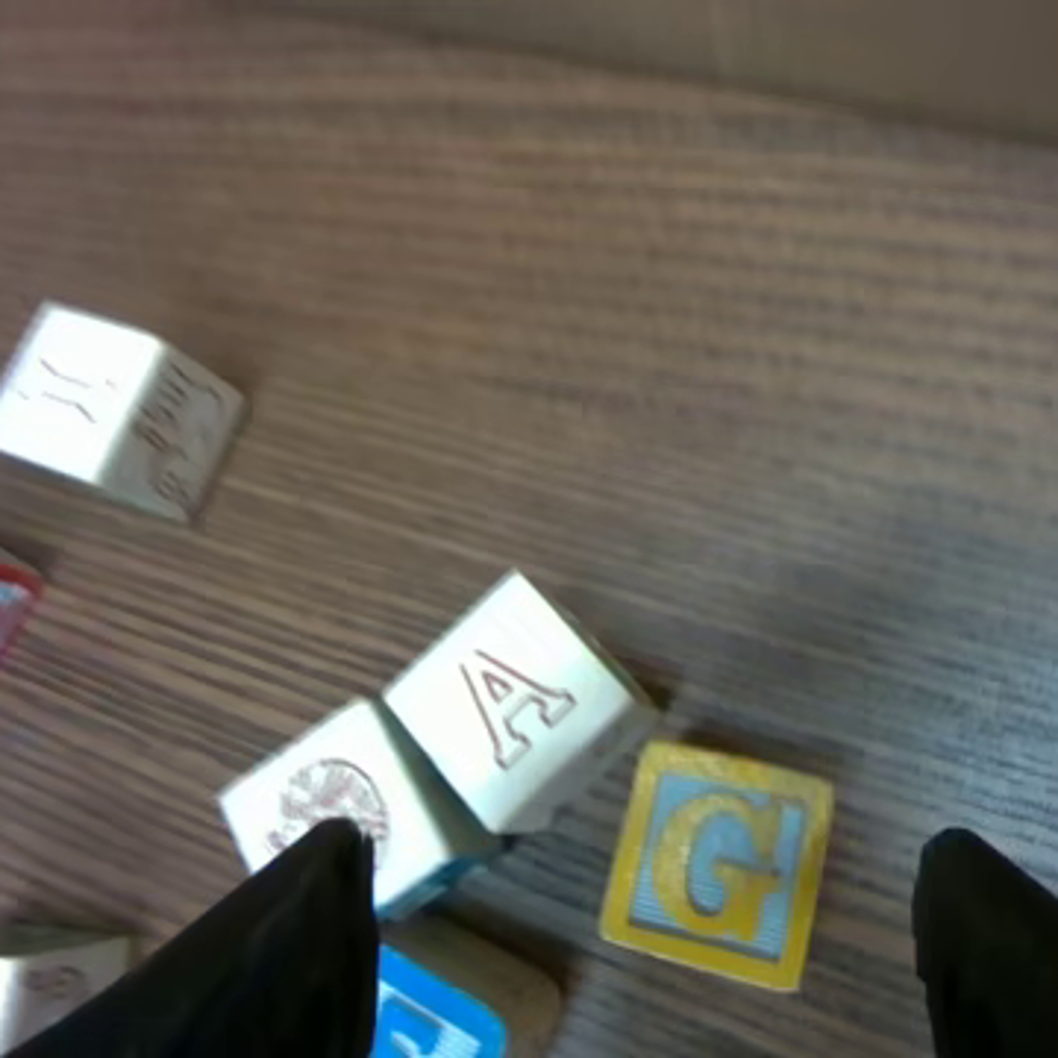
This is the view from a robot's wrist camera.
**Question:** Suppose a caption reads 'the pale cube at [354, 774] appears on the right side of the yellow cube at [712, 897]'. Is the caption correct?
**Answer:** no

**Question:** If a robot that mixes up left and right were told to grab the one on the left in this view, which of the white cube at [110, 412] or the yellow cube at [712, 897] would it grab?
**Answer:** the yellow cube

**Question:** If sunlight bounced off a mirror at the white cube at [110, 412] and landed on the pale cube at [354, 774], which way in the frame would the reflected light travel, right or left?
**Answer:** right

